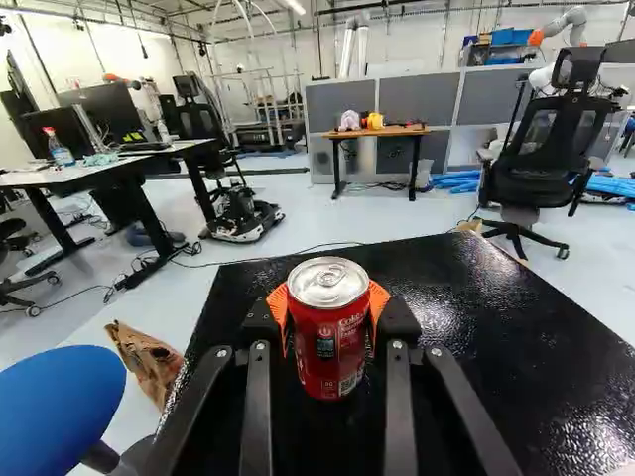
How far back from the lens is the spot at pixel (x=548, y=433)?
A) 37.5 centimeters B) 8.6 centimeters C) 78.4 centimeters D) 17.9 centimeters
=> D)
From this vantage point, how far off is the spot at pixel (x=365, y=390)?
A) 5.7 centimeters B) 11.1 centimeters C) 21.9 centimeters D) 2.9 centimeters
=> C)
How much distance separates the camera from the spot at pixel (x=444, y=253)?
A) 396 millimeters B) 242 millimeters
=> A)
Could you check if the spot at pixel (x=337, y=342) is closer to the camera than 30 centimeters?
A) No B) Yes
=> B)
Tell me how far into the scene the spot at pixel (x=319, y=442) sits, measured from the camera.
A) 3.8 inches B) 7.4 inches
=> B)
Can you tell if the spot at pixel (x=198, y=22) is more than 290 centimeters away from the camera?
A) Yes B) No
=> A)
